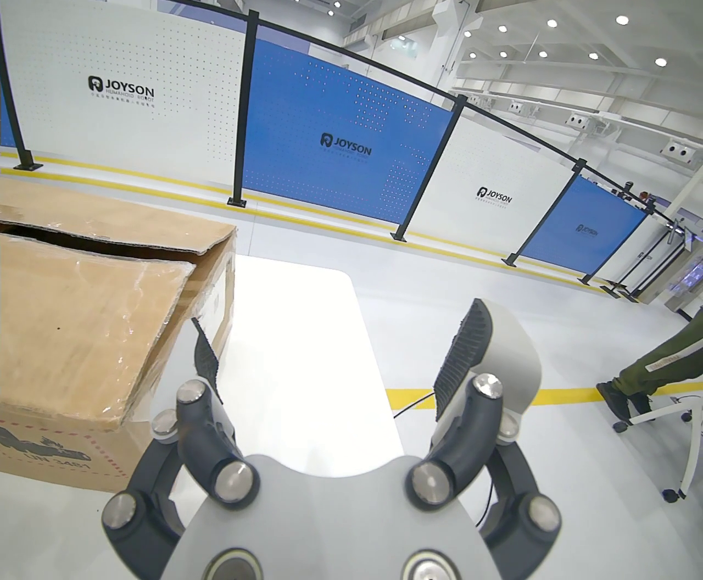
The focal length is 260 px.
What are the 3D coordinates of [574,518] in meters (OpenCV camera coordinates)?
(0.876, 0.876, 0.935)

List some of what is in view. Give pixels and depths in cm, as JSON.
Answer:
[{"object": "box", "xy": [82, 318], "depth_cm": 16.4}, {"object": "counter", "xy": [308, 341], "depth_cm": 42.2}]

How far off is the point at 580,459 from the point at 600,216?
2.568 meters

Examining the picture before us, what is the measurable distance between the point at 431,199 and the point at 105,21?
2.433 meters

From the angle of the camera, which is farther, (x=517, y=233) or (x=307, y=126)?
(x=517, y=233)

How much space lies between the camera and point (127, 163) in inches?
70.60

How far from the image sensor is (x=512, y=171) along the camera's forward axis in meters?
2.244

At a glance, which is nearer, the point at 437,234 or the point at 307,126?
the point at 307,126

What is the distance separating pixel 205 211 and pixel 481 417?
2094 millimetres

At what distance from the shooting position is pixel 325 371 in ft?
1.282

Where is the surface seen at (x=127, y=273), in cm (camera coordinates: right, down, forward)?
(-15.9, -1.0, 19.1)

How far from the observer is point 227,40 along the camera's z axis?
1.452 m

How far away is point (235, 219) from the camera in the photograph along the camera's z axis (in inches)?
73.42

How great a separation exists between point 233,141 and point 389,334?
1.641 metres

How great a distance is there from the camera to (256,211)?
6.678 feet

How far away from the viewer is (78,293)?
0.174 m

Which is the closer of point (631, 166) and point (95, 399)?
point (95, 399)

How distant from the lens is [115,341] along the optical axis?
0.530 ft
